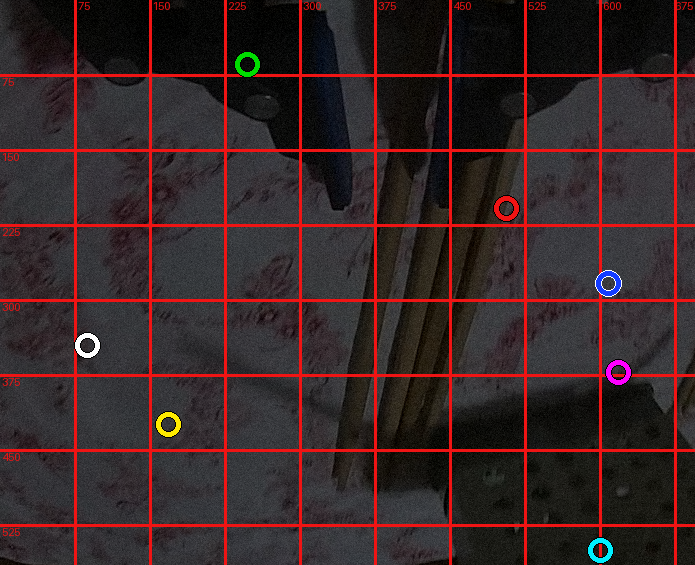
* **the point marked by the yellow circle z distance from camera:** 19.3 cm
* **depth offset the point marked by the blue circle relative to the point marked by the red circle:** 2.3 cm
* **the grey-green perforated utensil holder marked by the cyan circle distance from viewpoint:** 14.6 cm
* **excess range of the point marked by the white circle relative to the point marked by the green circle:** 9.7 cm
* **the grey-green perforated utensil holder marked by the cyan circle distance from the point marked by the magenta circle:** 9.7 cm
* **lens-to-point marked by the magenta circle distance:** 20.8 cm
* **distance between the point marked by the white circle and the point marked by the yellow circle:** 5.4 cm
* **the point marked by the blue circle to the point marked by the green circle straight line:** 16.8 cm
